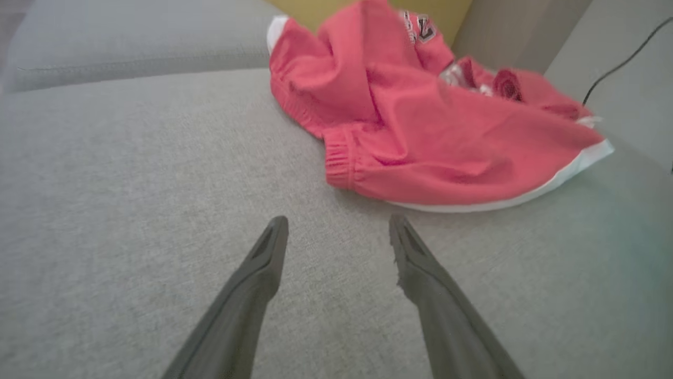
(1) The garment near column 420, row 127 — depth? In cm, please.
Solution: 17.6
(2) Guess how far the point at column 315, row 325 is from the lens. In cm, please.
Solution: 12.1
(3) whether the point at column 450, row 201 is farther from the viewer than the point at column 157, row 275
Solution: Yes
(4) In three-dimensional space, how far apart are the garment near column 420, row 127 and the point at column 86, row 241? In cm, please.
Solution: 20.4
(5) What depth would a depth sensor at the camera report for the point at column 203, row 43? In cm, please.
Solution: 43.1
(6) Depth reading at the point at column 180, row 287? In cm, please.
Solution: 11.9
(7) The point at column 180, row 287 is how far from the point at column 157, row 275? In cm, please.
Solution: 1.3
